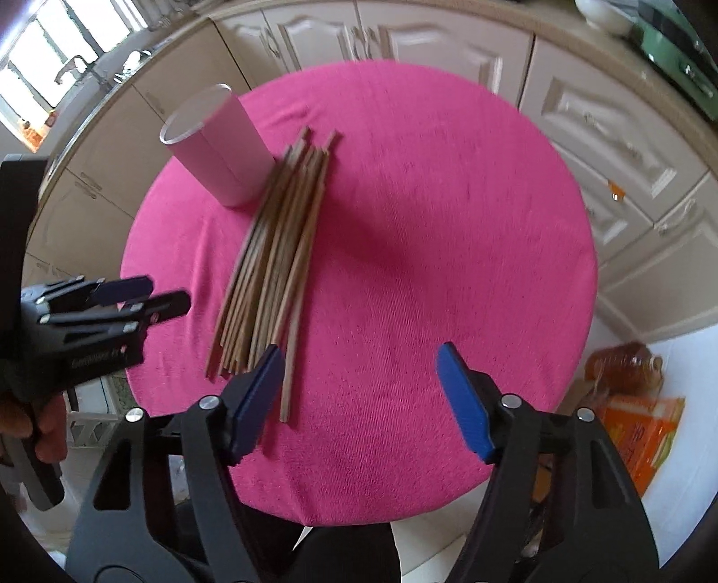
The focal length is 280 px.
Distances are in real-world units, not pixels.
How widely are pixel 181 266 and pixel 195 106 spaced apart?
0.177 metres

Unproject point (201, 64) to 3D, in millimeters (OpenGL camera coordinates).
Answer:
(-679, 906, -769)

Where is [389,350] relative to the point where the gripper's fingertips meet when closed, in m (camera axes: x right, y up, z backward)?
(0.020, -0.018, -0.073)

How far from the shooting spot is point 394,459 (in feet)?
0.570

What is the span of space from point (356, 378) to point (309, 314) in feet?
0.209

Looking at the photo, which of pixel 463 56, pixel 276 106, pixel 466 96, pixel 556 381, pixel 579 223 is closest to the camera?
pixel 556 381

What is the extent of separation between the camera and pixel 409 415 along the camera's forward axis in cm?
18.4

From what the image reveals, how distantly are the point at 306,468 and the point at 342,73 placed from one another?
0.480 m

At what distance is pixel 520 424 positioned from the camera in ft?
0.205

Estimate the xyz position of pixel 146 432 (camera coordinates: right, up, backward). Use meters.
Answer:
(-0.065, -0.047, -0.055)

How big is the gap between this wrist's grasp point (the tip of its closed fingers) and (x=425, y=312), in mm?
92

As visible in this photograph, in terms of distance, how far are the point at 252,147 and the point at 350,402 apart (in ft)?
0.808

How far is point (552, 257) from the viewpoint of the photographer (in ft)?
0.660

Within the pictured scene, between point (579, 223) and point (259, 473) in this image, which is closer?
point (259, 473)

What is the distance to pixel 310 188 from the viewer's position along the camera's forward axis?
0.257 metres

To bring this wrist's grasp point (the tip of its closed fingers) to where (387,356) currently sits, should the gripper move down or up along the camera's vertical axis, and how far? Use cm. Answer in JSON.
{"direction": "down", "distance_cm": 2.3}

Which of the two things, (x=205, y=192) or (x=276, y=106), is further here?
(x=276, y=106)

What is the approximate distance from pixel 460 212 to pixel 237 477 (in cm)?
31.3

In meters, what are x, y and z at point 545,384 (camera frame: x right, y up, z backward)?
(0.144, -0.084, -0.170)

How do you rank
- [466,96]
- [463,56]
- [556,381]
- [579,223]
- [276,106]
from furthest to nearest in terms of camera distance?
[463,56] → [276,106] → [466,96] → [579,223] → [556,381]

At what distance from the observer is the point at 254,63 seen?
2.789ft

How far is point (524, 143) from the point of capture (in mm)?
243

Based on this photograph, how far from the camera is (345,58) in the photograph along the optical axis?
61.0 centimetres

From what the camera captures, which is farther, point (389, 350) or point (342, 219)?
point (342, 219)

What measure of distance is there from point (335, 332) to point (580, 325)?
20.8cm

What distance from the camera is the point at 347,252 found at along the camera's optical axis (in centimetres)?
23.4

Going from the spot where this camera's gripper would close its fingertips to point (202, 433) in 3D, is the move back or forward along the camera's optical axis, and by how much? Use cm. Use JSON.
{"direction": "back", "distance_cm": 7.1}
